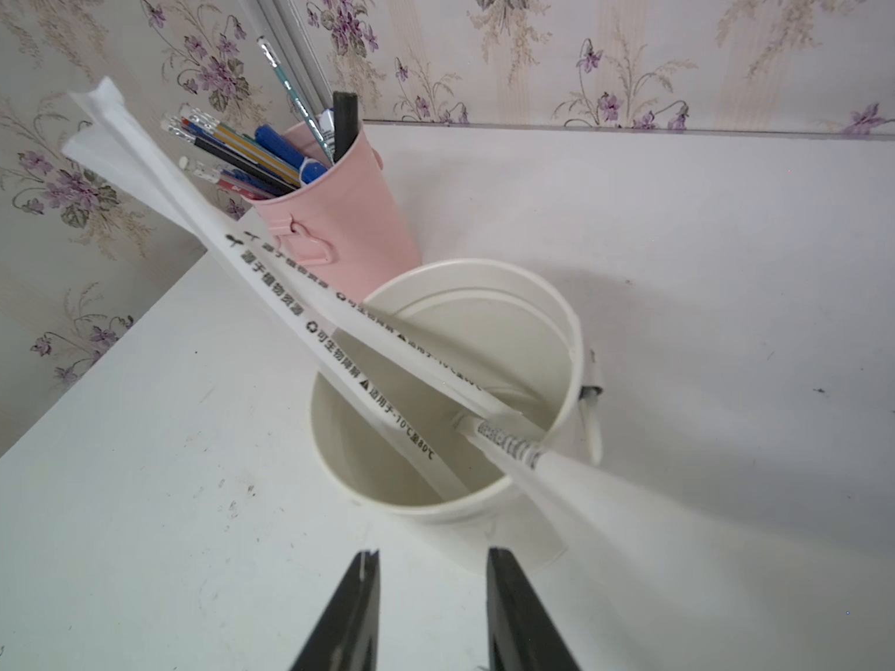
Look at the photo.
In the camera image, which side of the gripper is the pink cup at (346, 229) on: left or right?
=> Left.
Is the gripper pointing at the storage container at (467, 521) with an error of at most 2.4 centimetres?
=> Yes.
If the robot picked up the storage container at (467, 521), which way would it have to carry it in the image to reach the pink cup at (346, 229), down or up?
=> Up.
Would carrying the pink cup at (346, 229) to the storage container at (467, 521) move it farther from the camera or closer to the camera?
=> Closer.
